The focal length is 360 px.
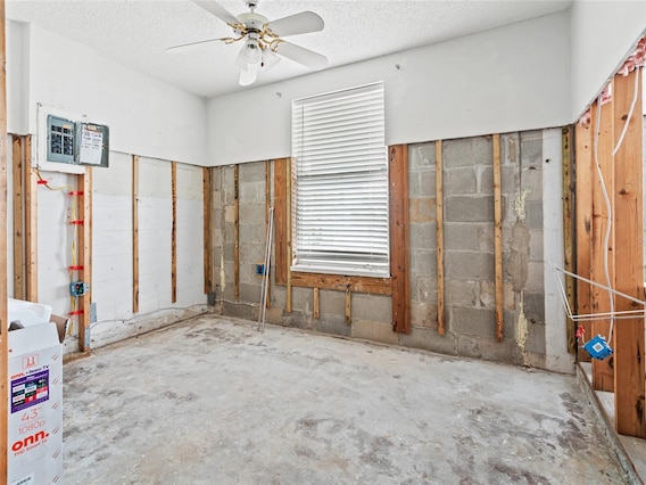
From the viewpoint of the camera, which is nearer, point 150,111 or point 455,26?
point 455,26

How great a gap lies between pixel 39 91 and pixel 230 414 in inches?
124

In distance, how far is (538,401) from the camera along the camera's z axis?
98.5 inches

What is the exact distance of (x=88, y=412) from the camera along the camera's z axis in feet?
7.59

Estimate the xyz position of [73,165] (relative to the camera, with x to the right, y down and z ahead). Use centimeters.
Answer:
(-233, -71, 329)

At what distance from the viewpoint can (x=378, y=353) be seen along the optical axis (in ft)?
11.3

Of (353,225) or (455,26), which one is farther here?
(353,225)

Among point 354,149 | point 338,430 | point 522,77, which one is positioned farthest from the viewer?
point 354,149

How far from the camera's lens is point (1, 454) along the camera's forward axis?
3.41 ft

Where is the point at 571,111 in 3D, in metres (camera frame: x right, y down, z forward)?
(1.98, -1.05, 2.90)

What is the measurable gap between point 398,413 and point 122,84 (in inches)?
161

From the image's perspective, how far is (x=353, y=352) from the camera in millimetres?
3479

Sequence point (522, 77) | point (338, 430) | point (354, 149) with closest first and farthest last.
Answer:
point (338, 430), point (522, 77), point (354, 149)

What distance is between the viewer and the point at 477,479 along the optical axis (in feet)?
5.73

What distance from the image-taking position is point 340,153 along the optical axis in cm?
391

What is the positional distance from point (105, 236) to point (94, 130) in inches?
41.3

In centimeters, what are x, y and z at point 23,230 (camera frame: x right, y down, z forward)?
(-258, -10, 303)

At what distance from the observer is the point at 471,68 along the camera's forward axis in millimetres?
3245

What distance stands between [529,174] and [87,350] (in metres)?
4.31

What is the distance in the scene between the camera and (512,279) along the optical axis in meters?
3.16

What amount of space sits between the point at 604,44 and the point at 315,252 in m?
2.93

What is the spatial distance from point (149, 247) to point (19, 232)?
1.26 meters

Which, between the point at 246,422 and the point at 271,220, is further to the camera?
the point at 271,220
